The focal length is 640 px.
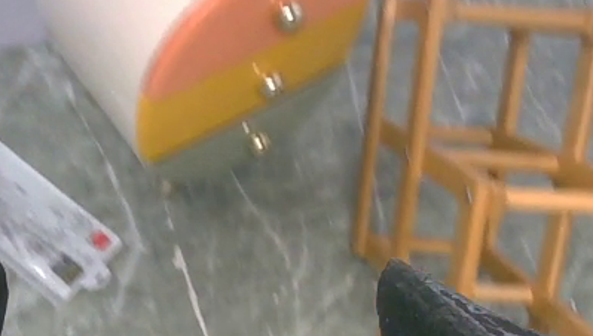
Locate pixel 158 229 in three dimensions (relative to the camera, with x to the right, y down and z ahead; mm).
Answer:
(-127, 56, 575)

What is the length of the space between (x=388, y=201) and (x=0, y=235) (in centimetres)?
36.5

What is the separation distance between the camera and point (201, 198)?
60.3 cm

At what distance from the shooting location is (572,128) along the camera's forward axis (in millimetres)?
497

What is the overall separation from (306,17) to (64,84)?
290 mm

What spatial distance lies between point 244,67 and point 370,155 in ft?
0.497

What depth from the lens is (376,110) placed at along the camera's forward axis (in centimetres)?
56.5

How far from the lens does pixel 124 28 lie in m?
0.433

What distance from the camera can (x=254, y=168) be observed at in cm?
63.3

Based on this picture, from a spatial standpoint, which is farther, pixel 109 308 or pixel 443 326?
pixel 109 308

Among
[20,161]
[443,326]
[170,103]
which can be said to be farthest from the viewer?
[20,161]

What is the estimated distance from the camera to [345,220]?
0.622 m

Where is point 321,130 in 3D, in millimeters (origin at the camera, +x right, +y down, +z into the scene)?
(23, -39, 676)

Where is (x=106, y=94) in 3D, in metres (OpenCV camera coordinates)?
(-0.148, -0.057, 0.486)

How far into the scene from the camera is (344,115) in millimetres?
692

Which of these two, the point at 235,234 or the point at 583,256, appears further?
the point at 583,256

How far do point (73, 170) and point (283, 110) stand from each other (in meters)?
0.205

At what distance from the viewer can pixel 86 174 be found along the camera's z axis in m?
0.590

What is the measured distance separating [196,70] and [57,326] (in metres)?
0.246

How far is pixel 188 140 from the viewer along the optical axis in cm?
50.9

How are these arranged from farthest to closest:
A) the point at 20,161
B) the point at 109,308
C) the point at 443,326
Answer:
the point at 20,161, the point at 109,308, the point at 443,326

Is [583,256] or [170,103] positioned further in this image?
[583,256]

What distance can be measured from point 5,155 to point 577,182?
0.482 metres
